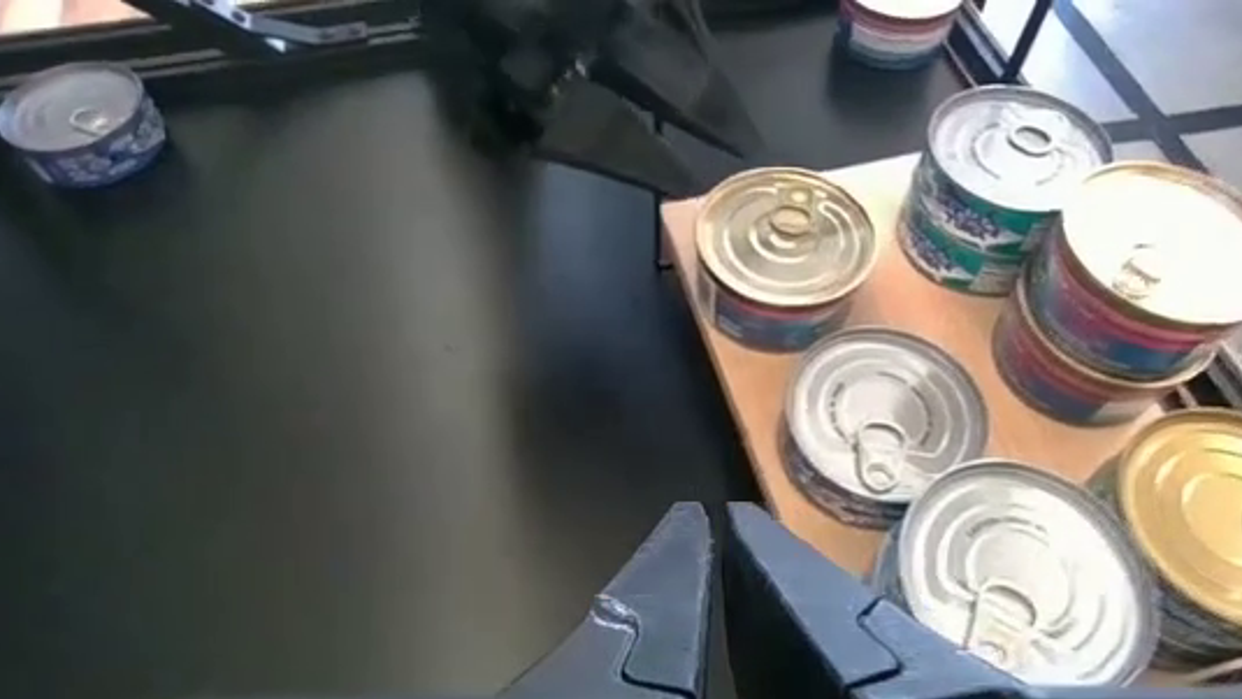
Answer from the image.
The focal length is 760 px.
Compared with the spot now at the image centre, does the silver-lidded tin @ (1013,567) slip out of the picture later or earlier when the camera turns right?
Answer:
later
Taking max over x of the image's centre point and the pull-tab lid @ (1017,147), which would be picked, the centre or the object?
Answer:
the object
